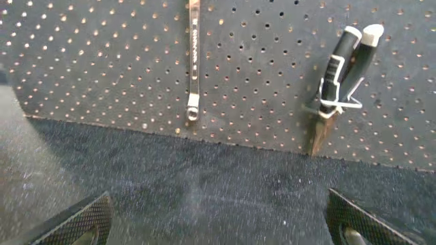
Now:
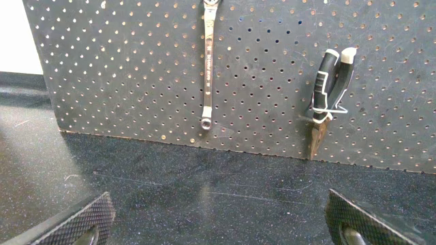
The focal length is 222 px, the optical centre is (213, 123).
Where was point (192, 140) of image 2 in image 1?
[177, 130]
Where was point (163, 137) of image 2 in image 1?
[145, 126]
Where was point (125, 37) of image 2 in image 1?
[90, 4]
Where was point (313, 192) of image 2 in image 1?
[312, 196]
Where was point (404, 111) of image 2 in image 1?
[426, 105]
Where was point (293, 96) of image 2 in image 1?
[296, 83]
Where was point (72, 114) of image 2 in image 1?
[37, 97]
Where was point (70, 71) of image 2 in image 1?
[26, 45]
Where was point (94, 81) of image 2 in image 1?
[57, 58]
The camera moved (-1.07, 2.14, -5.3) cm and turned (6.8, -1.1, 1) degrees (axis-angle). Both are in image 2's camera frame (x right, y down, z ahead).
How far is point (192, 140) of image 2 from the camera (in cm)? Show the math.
Same point in image 1: (177, 130)
Lens distortion: small
With the camera's turn undone = (177, 130) rotated by (-6.8, 1.1, -1) degrees = (181, 157)
Disparity in y = 157 − 140 = 17 px
Pixels from centre = 157 − 123 = 34 px
Depth = (focal length × move down − pixels from centre × move ahead) / disparity = (222 × 2.14 − 34 × (-5.3)) / 17 = (475.08 − (-180.2)) / 17 = 655.28 / 17 = 38.5 cm
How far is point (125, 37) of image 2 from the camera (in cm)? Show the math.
Same point in image 1: (90, 4)
Lens distortion: small
With the camera's turn undone = (90, 4) rotated by (-6.8, 1.1, -1) degrees = (100, 39)
Disparity in x = 100 − 125 = -25 px
Pixels from centre = 100 − 213 = -113 px
Depth = (focal length × move right − pixels from centre × move ahead) / disparity = (222 × (-1.07) − (-113) × (-5.3)) / (-25) = (-237.54 − 598.9) / (-25) = -836.44 / (-25) = 33.5 cm
